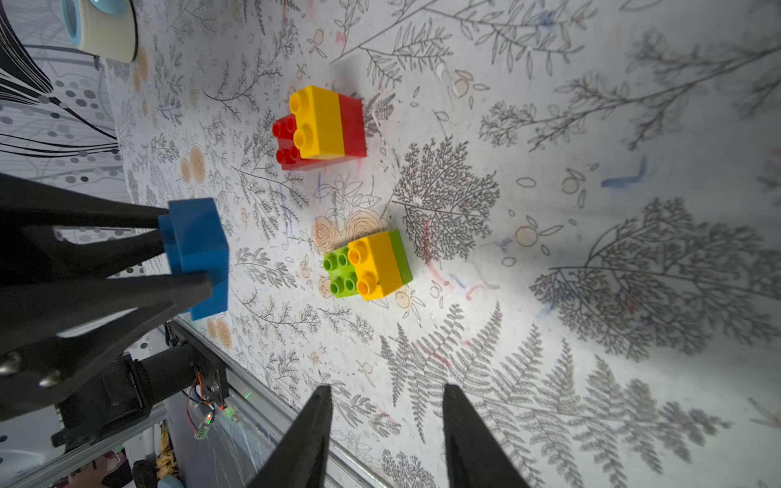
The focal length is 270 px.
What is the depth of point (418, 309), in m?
0.168
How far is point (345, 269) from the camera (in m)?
0.187
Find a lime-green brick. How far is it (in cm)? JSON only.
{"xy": [340, 270], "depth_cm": 19.0}
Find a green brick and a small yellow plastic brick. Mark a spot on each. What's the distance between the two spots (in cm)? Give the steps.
Green brick: pixel (402, 263), depth ≈ 16.3 cm
Small yellow plastic brick: pixel (318, 141), depth ≈ 14.1 cm
Gap in the image plane ≈ 7.5 cm
Depth gap = 16.3 - 14.1 = 2.2 cm
Total distance = √(gap in the image plane² + depth gap²) = √(7.5² + 2.2²) = 7.8 cm
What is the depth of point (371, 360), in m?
0.202
